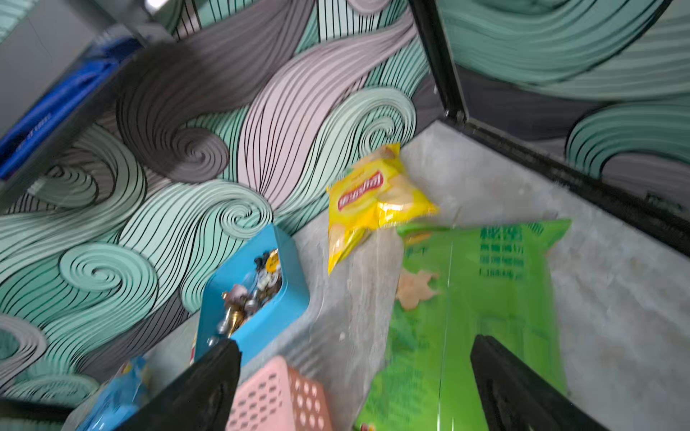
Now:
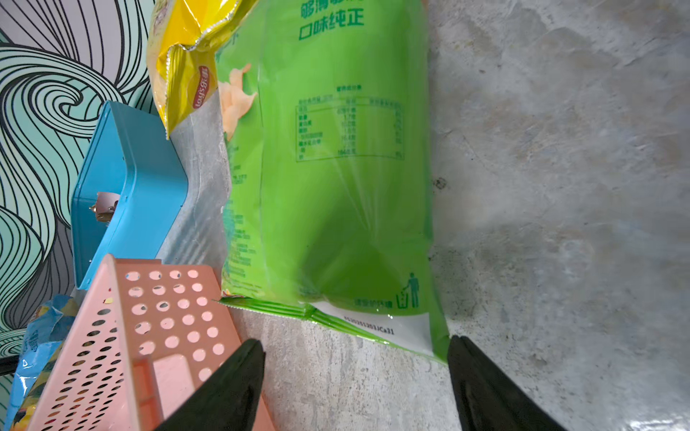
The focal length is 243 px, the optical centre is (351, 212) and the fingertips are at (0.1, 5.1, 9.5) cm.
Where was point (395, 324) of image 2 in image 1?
out of view
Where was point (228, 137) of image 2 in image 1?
[405, 306]
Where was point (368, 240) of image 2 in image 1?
out of view
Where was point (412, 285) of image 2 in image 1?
out of view
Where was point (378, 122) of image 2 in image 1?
[538, 347]
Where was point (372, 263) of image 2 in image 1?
out of view
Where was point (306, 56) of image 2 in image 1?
[485, 287]
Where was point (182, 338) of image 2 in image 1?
out of view
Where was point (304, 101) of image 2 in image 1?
[484, 314]
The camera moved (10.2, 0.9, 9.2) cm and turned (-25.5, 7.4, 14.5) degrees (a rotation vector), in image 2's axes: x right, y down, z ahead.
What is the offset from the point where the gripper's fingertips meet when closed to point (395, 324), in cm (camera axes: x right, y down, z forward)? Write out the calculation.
In image 1: out of view, so can't triangulate
Depth ≈ 10.1 cm
Right of the camera ≈ 1.8 cm
Down from the camera ≈ 4.3 cm
From the fingertips = (right, down, depth) - fingertips = (1.8, 4.3, 10.1) - (0.1, 5.1, 9.5) = (1.7, -0.8, 0.6) cm
Between the fingers? maybe
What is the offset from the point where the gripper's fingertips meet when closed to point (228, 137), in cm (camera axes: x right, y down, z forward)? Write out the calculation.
In image 1: (405, 306)
Lens distortion: small
With the camera's turn undone = (405, 306) rotated by (25.5, -7.4, -14.5) degrees = (377, 182)
Parallax in x = 377 - 228 = 149 px
Pixels from centre = 377 - 351 = 26 px
Depth = (focal length × move right - pixels from centre × move ahead) / parallax = (243 × 10.2 - 26 × 9.2) / 149 = (2478.6 - 239.2) / 149 = 2239.4 / 149 = 15.0 cm
Right of the camera ≈ -7.6 cm
Down from the camera ≈ -4.4 cm
From the fingertips = (right, down, depth) - fingertips = (-7.6, -4.4, 15.0) - (0.1, 5.1, 9.5) = (-7.7, -9.5, 5.5) cm
Between the fingers? no
